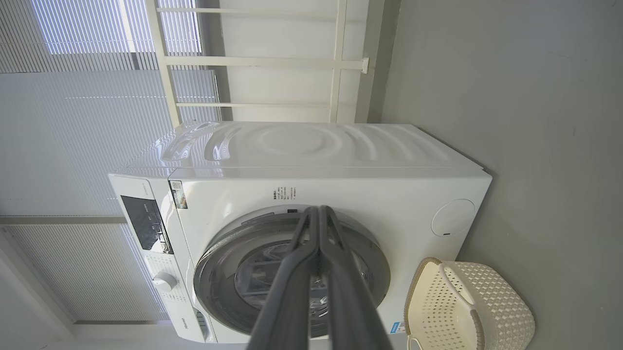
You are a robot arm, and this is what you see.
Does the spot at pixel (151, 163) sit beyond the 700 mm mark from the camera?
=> no
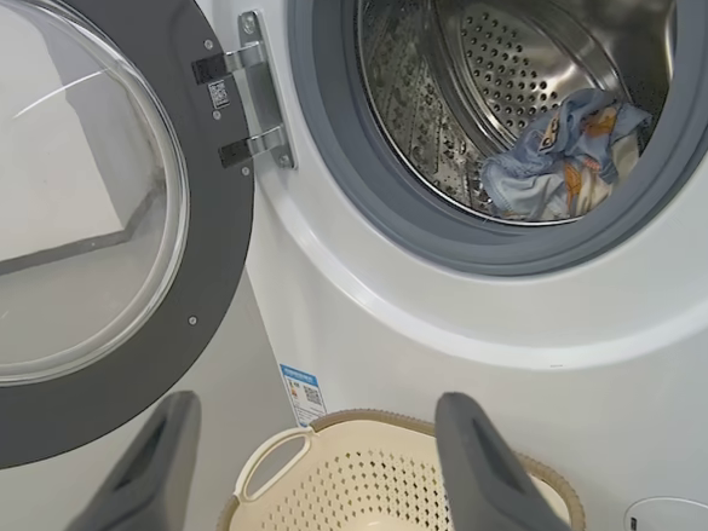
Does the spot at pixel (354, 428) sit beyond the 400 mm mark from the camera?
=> yes
